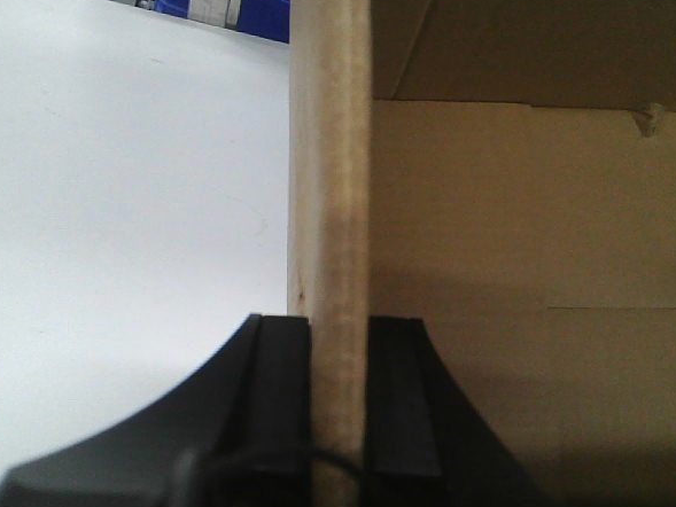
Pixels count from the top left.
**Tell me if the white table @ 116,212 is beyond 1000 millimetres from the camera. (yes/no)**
no

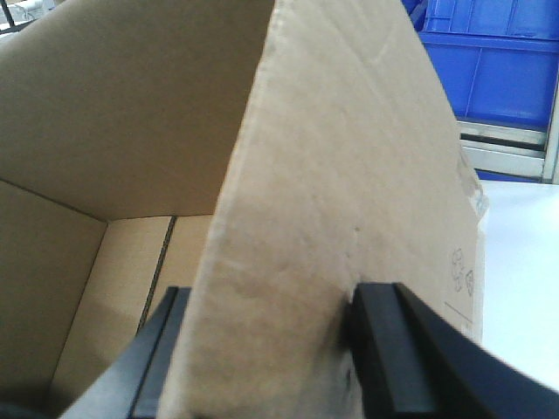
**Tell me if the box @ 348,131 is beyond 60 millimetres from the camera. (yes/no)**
yes

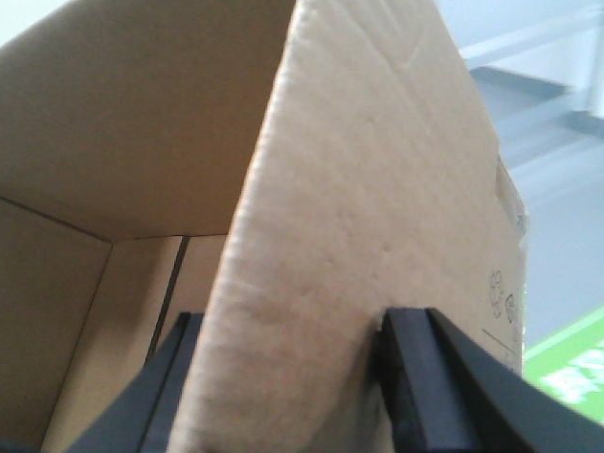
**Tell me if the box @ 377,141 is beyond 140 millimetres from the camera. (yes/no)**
no

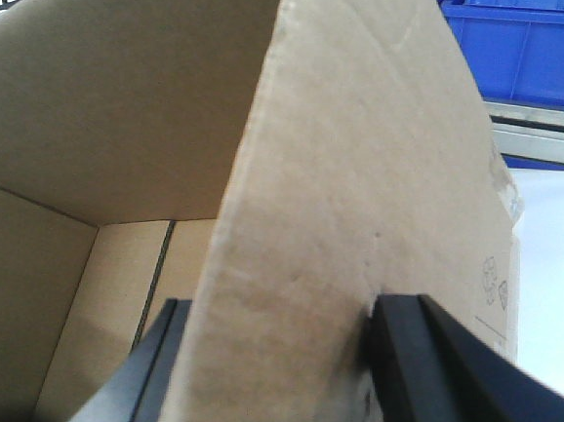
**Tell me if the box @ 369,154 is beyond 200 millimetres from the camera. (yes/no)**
no

